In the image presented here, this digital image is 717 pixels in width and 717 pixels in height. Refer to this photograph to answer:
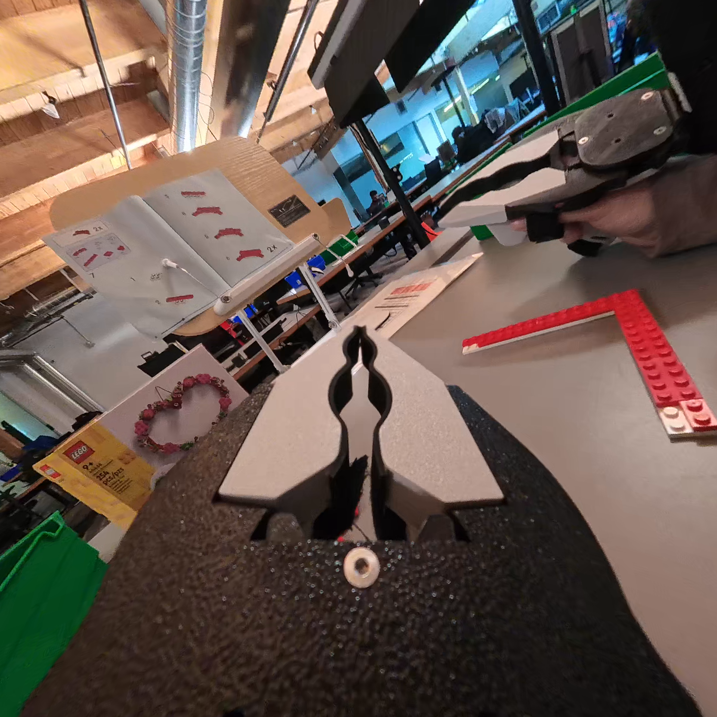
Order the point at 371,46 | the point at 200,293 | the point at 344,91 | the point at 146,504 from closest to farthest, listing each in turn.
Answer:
1. the point at 146,504
2. the point at 200,293
3. the point at 371,46
4. the point at 344,91

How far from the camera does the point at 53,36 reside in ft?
7.629

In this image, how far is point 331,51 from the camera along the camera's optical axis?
527mm

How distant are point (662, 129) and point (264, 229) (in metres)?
0.445

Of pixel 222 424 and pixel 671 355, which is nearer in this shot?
pixel 222 424

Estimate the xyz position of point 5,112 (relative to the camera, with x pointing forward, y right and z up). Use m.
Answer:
(2.772, -3.254, 2.270)

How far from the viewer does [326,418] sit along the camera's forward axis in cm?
8.3

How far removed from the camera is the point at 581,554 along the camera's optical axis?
55 millimetres

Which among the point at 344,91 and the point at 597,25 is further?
the point at 597,25

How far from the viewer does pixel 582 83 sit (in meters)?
1.373

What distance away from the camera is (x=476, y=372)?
10.05 inches

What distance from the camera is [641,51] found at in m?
2.165

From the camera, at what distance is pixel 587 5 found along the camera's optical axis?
1.282 metres

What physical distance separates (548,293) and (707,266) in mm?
100

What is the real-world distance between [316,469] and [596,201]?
271 millimetres

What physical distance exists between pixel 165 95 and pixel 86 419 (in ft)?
15.510

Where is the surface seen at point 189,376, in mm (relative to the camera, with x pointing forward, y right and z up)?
(387, -217, -23)
